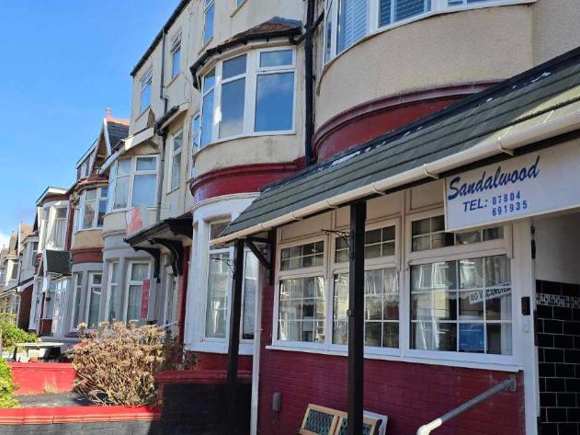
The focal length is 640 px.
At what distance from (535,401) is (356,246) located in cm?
202

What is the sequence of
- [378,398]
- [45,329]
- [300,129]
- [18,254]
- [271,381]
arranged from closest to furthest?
[378,398] < [271,381] < [300,129] < [45,329] < [18,254]

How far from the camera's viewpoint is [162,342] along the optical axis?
10.5 meters

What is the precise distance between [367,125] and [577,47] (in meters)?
2.72

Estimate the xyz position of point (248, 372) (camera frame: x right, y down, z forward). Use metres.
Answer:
(-0.64, 2.38, 9.83)

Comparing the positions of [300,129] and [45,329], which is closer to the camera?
[300,129]

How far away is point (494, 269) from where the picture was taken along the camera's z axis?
5.55m

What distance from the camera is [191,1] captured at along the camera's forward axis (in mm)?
18449

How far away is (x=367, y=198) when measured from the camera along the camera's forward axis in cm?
572

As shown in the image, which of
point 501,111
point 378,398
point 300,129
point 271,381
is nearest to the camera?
point 501,111

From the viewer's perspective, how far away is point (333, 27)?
29.6 feet

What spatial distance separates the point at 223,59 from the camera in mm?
12642

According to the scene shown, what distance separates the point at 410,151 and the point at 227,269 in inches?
281

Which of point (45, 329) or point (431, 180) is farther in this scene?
point (45, 329)

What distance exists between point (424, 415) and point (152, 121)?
1673 cm

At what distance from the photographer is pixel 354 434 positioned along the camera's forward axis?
19.0 ft

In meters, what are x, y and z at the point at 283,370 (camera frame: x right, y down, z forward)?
(-0.09, 2.01, 8.42)

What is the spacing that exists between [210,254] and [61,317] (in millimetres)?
16507

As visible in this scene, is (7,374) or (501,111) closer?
(501,111)

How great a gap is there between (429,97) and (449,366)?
2.93m

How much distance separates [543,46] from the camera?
641 centimetres

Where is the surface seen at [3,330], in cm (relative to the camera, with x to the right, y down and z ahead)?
(-751, 296, 1652)

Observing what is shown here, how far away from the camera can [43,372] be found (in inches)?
499
